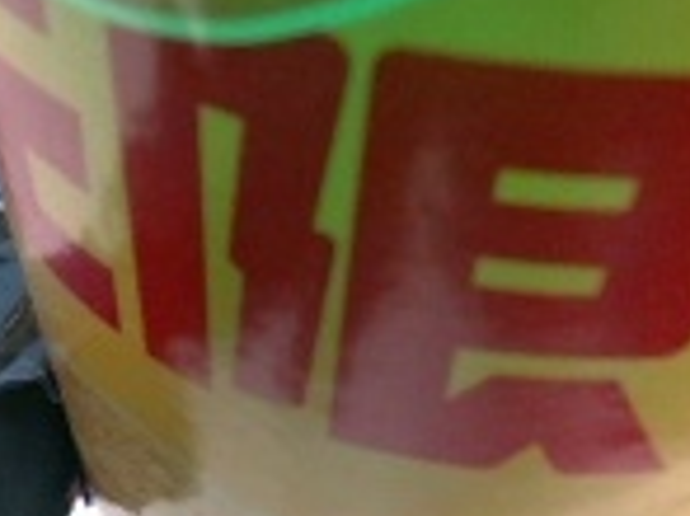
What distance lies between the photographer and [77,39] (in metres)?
0.045

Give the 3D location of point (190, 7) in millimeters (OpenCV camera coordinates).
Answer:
(-6, -10, 41)

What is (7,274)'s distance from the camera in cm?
9.2

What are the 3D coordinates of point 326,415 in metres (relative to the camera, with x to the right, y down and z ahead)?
(-0.001, 0.008, 0.054)

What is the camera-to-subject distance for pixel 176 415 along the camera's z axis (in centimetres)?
6.0

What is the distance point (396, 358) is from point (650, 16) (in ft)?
0.068

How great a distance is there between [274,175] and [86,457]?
0.137ft

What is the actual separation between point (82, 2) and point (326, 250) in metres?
0.015

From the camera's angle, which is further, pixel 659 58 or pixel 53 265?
pixel 53 265

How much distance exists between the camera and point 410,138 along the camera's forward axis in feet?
0.136

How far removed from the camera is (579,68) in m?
0.038

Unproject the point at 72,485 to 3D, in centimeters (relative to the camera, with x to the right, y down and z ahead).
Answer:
(-2.4, 2.0, 9.0)

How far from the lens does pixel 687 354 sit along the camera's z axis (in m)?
0.048

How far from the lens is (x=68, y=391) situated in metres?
0.074

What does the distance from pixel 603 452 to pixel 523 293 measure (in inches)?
0.51

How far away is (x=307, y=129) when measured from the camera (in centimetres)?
4.3

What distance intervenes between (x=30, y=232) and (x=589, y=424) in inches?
1.31

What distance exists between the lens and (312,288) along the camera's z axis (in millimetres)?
48

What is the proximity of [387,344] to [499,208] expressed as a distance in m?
0.010
